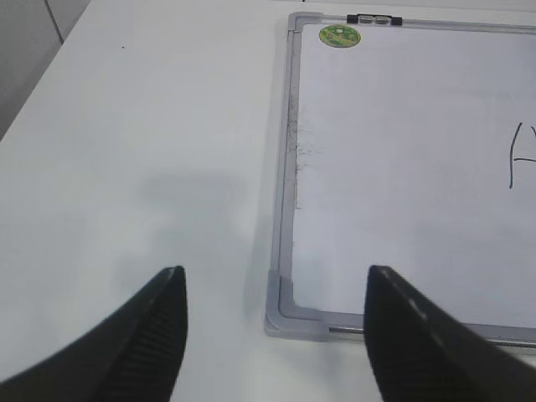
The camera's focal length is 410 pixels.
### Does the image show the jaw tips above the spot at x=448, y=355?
Yes

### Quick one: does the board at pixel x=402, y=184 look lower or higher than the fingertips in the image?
Higher

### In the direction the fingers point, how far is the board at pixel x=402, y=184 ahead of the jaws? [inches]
10.0 in

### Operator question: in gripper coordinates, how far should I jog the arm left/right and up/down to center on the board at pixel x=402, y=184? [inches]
Right by 4.7 in and down by 2.4 in

